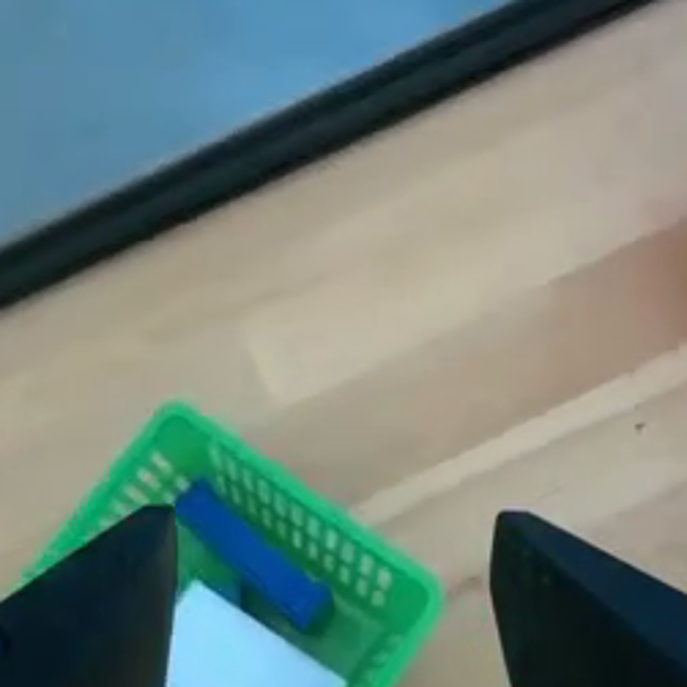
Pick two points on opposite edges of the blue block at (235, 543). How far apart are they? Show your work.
Actual span ≈ 6.5 cm
Endpoints: (182, 497), (325, 621)
Span in pixels = √((325 - 182)² + (621 - 497)²) = 189 px
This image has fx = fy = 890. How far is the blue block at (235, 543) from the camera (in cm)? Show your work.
Depth = focal length × actual span / span in pixels = 890 × 6.5 / 189 = 30.6 cm
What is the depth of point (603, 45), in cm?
39.5
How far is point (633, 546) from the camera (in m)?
0.32
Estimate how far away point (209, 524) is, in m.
0.31
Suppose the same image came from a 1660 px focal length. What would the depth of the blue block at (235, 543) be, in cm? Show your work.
Depth = focal length × actual span / span in pixels = 1660 × 6.5 / 189 = 57.1 cm
